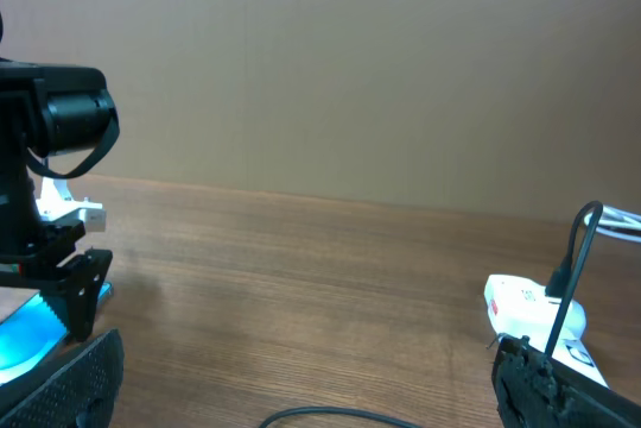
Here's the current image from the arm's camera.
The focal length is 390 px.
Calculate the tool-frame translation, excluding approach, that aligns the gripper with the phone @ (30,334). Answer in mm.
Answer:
left 243 mm, then down 161 mm
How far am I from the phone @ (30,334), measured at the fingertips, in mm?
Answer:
344 mm
